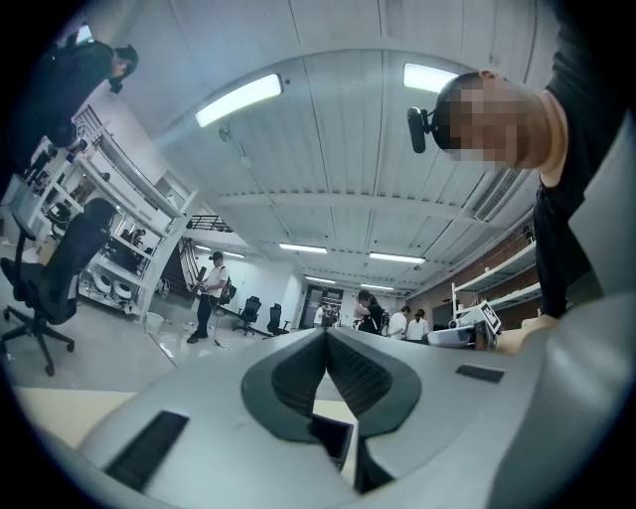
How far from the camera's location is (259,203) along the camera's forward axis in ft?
8.86

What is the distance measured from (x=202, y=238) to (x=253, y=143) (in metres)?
4.90

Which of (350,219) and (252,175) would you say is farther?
(350,219)

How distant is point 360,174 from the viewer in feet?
6.34

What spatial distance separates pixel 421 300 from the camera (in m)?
4.53

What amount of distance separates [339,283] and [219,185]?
14.022ft

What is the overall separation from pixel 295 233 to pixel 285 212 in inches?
31.37

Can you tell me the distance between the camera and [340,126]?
1.40 m

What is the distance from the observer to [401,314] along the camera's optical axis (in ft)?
10.51

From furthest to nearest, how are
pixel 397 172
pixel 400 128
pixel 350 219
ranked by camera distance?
1. pixel 350 219
2. pixel 397 172
3. pixel 400 128

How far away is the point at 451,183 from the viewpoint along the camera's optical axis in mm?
1579

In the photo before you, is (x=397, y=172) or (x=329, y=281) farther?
(x=329, y=281)

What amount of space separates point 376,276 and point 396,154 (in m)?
4.11

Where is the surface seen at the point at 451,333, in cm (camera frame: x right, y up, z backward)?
(22.0, -13.6, -18.5)

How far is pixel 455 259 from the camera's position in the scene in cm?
319.7

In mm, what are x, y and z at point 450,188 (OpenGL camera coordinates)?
(1863, 914, -1649)

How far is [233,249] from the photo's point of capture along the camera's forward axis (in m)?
4.89

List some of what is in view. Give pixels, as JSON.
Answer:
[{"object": "holder", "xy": [334, 437]}]
